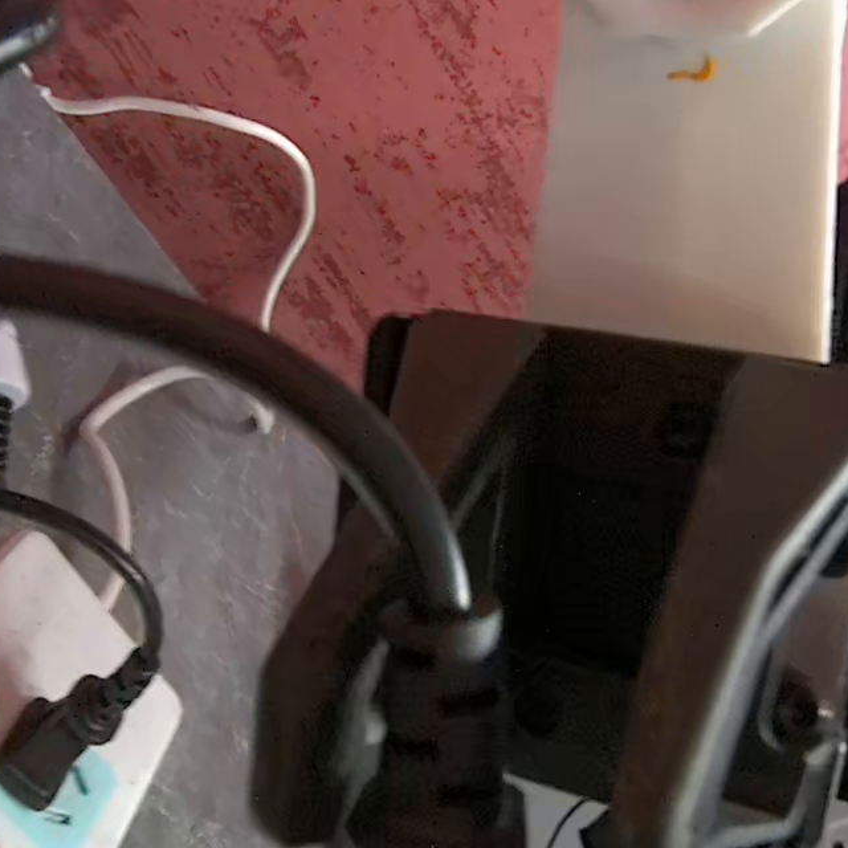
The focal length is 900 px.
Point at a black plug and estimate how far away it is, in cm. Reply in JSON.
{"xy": [60, 726], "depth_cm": 23.1}
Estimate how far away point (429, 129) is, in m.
0.541
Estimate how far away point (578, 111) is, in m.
0.133
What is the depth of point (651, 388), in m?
0.128
